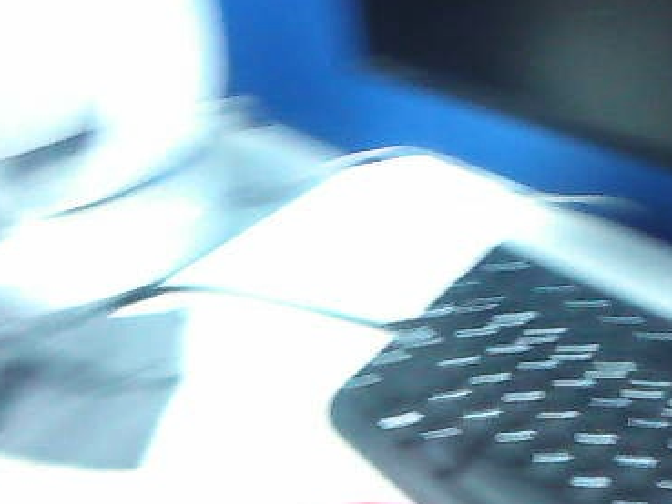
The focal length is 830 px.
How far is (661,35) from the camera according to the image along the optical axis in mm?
290

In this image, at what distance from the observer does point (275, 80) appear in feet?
2.402

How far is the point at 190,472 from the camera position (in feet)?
1.309

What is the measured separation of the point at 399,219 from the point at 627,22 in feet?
0.864

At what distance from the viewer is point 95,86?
1.655 feet

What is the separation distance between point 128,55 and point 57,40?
0.040 m

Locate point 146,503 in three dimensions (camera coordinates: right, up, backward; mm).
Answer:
(-84, -114, -389)

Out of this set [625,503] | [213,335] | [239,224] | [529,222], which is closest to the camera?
[625,503]

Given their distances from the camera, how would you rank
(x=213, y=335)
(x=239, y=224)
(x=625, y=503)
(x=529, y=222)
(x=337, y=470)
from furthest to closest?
1. (x=239, y=224)
2. (x=529, y=222)
3. (x=213, y=335)
4. (x=337, y=470)
5. (x=625, y=503)

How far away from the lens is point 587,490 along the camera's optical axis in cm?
33.0

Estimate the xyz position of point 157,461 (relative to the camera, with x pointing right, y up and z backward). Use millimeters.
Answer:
(-83, -99, -406)

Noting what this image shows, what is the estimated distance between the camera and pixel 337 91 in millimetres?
675

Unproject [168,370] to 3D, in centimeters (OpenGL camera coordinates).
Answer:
(-8.6, -6.1, -44.3)

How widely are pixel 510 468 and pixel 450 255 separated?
0.607 feet

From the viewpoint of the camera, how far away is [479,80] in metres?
0.367

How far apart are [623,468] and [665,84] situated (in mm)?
157

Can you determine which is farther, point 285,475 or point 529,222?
point 529,222

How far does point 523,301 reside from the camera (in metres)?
0.415

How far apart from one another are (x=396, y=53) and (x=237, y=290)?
6.96 inches

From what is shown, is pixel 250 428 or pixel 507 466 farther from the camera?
pixel 250 428

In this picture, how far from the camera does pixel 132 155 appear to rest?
538 millimetres

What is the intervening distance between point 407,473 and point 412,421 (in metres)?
0.025
